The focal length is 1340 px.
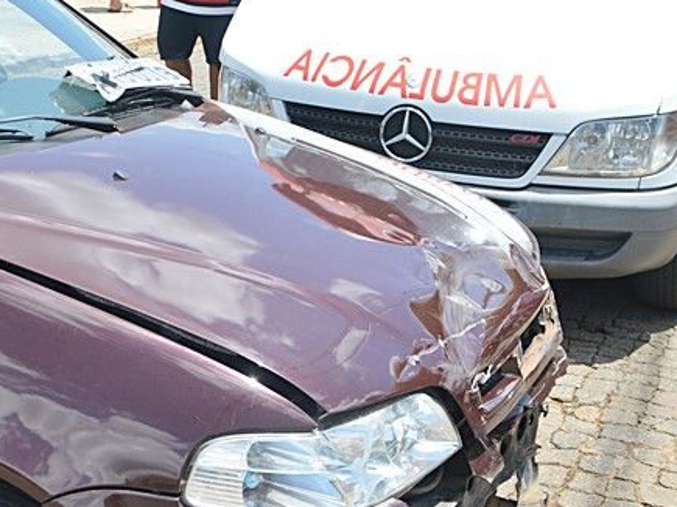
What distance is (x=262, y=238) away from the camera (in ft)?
10.0

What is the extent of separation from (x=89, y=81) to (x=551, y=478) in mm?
2016

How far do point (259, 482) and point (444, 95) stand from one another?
309 cm

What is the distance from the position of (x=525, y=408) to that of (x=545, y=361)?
0.77 feet

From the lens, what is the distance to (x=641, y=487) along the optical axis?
450cm

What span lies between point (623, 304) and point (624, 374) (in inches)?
35.5

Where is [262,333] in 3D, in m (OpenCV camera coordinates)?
(-0.15, 0.16, 2.66)

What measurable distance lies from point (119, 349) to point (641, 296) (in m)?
4.01

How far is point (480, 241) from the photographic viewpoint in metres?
3.50

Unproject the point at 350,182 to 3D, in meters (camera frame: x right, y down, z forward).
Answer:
(0.03, -0.19, 3.66)

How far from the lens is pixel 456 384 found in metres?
2.85

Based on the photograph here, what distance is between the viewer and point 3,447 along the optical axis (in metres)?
2.51

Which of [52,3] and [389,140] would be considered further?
[389,140]

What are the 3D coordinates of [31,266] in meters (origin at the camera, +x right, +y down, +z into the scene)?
(-0.62, 0.03, 2.70)

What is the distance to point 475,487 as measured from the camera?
2.87 metres

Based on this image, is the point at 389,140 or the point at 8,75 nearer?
the point at 8,75

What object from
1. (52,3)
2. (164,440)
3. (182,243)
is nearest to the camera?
(164,440)

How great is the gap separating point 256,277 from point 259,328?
0.20 m

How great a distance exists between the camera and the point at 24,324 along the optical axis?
2584 mm

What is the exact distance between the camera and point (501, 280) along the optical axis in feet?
10.9

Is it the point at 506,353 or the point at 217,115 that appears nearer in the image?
the point at 506,353

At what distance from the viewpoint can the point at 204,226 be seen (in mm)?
3047

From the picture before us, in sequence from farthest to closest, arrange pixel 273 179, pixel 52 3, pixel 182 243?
1. pixel 52 3
2. pixel 273 179
3. pixel 182 243
